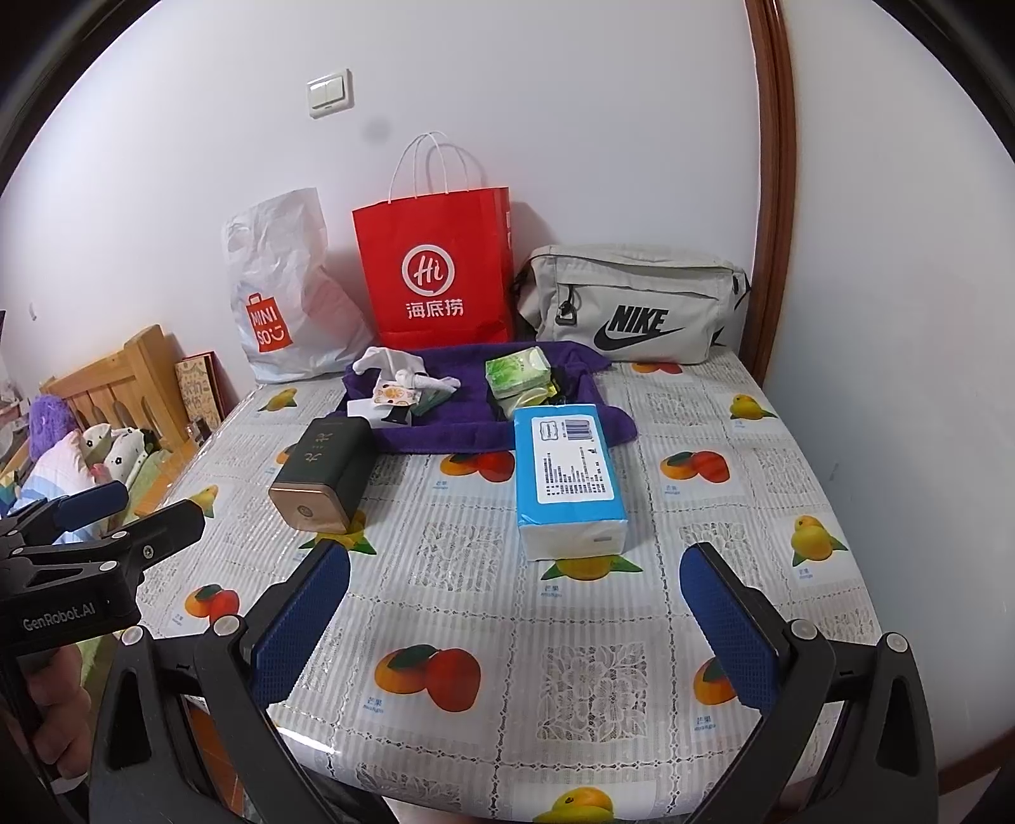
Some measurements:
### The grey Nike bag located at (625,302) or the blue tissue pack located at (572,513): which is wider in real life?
grey Nike bag

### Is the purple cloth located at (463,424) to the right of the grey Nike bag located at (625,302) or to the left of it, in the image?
left

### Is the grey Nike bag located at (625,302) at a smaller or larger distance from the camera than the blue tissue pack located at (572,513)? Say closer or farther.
farther

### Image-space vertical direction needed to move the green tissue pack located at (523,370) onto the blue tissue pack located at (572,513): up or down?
down

